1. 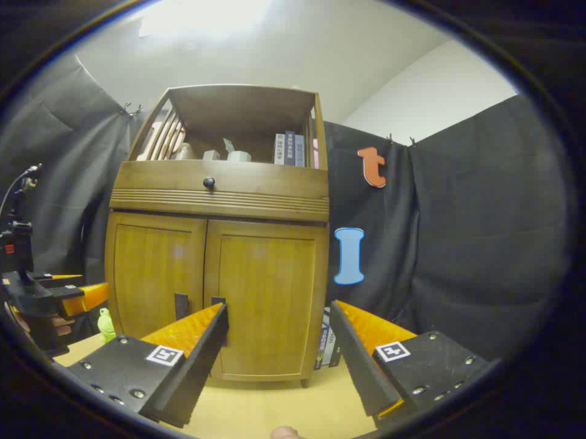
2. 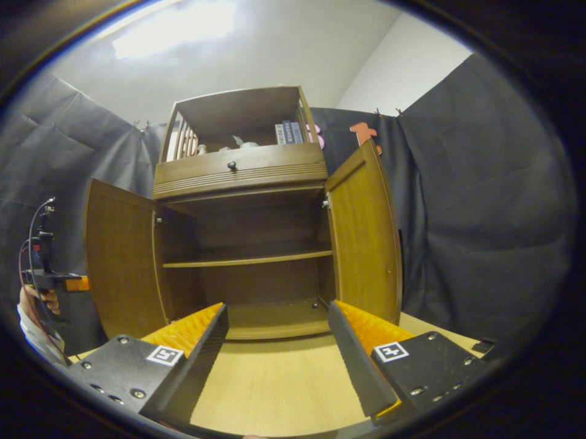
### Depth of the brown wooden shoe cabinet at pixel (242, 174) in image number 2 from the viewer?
52.5 cm from the camera.

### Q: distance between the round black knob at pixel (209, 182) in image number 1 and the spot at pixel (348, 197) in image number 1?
Around 68.7 cm, point to point.

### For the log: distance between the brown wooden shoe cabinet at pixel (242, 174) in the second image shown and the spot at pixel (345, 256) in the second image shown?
roughly 37.7 cm

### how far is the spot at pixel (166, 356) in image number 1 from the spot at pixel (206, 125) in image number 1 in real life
Straight line: 92.9 cm.

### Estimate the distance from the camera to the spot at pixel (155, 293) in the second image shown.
The camera is 41.6 cm from the spot at pixel (155, 293) in the second image shown.

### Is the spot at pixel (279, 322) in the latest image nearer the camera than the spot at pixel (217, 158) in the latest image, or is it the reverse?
The spot at pixel (217, 158) in the latest image is closer to the camera.

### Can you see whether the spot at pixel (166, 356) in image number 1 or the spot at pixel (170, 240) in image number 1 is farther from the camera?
The spot at pixel (170, 240) in image number 1 is further.

